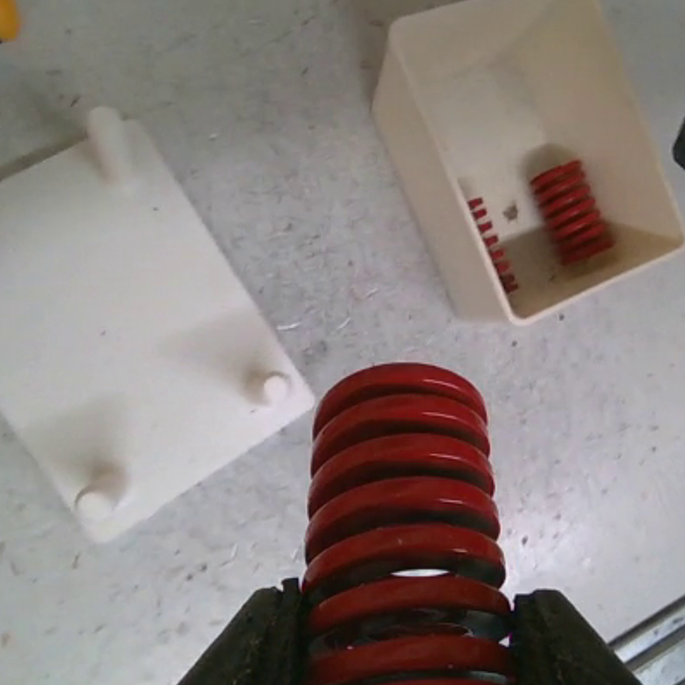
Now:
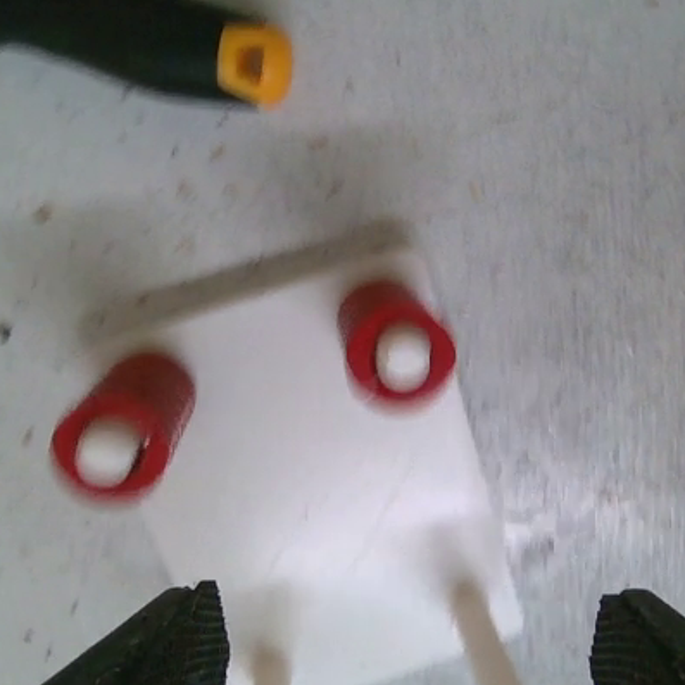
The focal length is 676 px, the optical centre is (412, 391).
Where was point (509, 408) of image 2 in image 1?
[254, 238]
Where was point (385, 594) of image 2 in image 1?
[190, 395]
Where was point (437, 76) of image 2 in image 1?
[130, 18]
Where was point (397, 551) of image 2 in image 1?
[190, 355]
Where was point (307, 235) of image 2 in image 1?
[62, 135]
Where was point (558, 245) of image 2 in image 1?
[251, 115]
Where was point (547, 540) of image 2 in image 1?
[320, 342]
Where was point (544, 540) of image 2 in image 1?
[317, 342]
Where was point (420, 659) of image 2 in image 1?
[238, 452]
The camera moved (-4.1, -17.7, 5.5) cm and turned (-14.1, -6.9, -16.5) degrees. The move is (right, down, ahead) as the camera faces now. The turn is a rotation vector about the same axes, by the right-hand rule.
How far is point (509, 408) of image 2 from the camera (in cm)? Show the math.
Same point in image 1: (254, 238)
Lens distortion: small
With the camera's turn undone = (254, 238) rotated by (14.1, 6.9, 16.5) degrees = (405, 24)
Shift in y = 24 - 408 = -384 px
Pixels from centre = 24 - 391 = -367 px
Depth = (focal length * move down - pixels from centre * move ahead) / shift = (676 * (-17.7) - (-367) * 5.5) / (-384) = (-11965.2 - (-2018.5)) / (-384) = -9946.7 / (-384) = 25.9 cm
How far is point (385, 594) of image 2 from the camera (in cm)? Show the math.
Same point in image 1: (190, 395)
Lens distortion: small
With the camera's turn undone = (190, 395) rotated by (14.1, 6.9, 16.5) degrees = (302, 177)
Shift in y = 177 - 594 = -417 px
Pixels from centre = 177 - 391 = -214 px
Depth = (focal length * move down - pixels from centre * move ahead) / shift = (676 * (-17.7) - (-214) * 5.5) / (-417) = (-11965.2 - (-1177)) / (-417) = -10788.2 / (-417) = 25.9 cm
